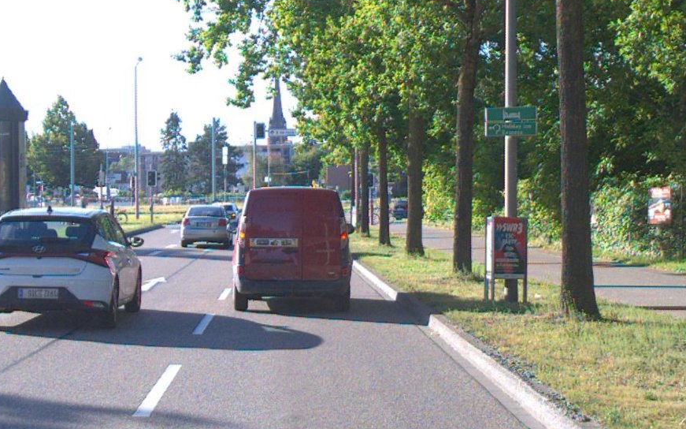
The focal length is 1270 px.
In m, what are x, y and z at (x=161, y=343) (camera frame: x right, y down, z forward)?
(-2.04, 1.37, 14.18)

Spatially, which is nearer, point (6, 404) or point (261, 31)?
point (6, 404)

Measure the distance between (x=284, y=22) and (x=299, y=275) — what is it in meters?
16.3

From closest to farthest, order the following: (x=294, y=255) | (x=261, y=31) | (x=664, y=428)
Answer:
1. (x=664, y=428)
2. (x=294, y=255)
3. (x=261, y=31)

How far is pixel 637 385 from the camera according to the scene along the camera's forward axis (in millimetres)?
9764

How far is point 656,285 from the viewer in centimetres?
2205

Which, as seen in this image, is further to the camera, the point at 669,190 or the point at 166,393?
the point at 669,190

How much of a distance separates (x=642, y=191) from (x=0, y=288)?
20739 mm

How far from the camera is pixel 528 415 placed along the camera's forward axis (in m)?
9.54

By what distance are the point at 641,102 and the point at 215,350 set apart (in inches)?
853

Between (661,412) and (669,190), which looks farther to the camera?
(669,190)

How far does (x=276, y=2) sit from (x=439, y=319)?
77.3 feet

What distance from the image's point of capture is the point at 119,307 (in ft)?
53.1

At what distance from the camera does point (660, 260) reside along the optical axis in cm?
2813

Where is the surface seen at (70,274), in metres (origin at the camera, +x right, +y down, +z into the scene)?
(-3.17, 0.67, 14.69)

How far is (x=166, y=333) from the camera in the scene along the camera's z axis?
49.8 feet

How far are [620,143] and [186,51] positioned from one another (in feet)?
40.7

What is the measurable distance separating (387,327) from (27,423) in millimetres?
7864

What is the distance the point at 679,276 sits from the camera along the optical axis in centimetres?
2389

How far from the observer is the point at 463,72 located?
24375 millimetres

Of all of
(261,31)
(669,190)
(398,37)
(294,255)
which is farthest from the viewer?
(261,31)

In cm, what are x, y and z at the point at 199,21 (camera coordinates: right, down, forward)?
(-364, -464, 3207)

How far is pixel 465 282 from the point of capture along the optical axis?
2350 centimetres
